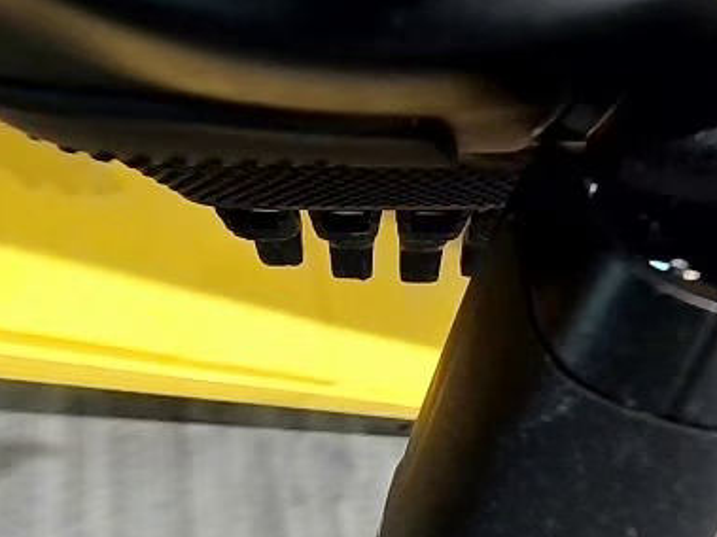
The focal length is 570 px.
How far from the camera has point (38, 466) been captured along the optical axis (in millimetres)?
588

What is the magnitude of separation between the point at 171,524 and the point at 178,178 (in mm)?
654

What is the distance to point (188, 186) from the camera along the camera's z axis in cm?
8.4

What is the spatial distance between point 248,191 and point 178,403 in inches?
26.91

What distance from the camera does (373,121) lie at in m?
0.06

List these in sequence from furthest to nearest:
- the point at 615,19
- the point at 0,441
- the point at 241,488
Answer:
the point at 241,488 → the point at 0,441 → the point at 615,19

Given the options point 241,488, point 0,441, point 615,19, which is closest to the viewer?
point 615,19

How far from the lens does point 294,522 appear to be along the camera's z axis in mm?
726

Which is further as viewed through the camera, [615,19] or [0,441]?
[0,441]

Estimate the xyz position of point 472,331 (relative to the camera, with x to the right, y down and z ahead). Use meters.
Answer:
(0.014, 0.008, 0.067)

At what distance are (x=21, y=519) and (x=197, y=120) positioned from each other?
63.5 centimetres

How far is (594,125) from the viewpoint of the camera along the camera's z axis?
59 mm

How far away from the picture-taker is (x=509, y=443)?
60 mm

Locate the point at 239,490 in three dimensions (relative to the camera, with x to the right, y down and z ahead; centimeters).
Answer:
(-14.7, 27.6, 70.3)

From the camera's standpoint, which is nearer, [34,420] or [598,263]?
[598,263]

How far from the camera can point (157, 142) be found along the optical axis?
6.4 centimetres

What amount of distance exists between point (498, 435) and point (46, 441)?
2.156 ft

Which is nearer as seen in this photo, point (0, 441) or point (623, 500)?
point (623, 500)

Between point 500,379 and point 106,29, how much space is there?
0.05 meters

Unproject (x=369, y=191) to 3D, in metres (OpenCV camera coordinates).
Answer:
(0.002, -0.011, 0.081)

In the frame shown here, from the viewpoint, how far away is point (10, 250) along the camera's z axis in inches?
18.06

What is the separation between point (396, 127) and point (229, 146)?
1.8cm

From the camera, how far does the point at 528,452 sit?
6.0cm
